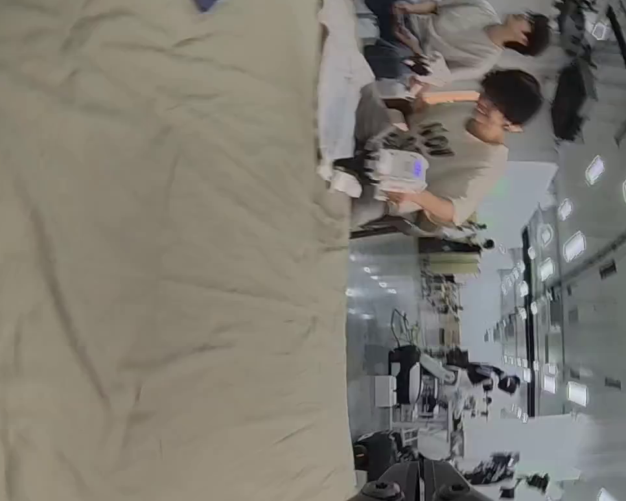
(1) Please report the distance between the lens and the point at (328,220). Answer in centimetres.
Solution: About 82.9 cm.
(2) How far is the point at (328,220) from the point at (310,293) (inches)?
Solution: About 6.8 in.
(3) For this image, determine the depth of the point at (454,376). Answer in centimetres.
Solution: About 388.0 cm.
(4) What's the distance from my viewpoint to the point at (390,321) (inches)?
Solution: About 146.4 in.
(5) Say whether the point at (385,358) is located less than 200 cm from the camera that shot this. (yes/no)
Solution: No.
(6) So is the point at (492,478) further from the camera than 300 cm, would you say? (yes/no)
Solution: No.
